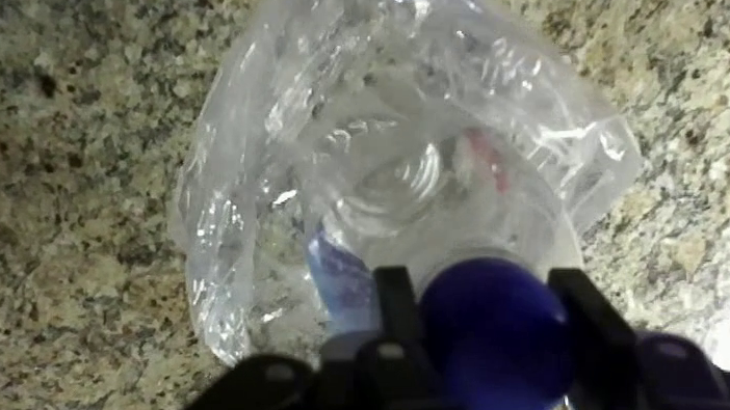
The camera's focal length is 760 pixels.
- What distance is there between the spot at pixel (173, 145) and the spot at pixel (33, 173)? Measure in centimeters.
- 7.7 centimetres
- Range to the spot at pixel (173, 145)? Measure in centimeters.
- 41.4 centimetres
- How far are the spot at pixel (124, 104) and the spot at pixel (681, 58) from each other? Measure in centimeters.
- 30.3 centimetres
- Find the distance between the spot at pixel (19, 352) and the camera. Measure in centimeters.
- 43.7 centimetres
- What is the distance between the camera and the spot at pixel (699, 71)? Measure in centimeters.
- 42.9 centimetres
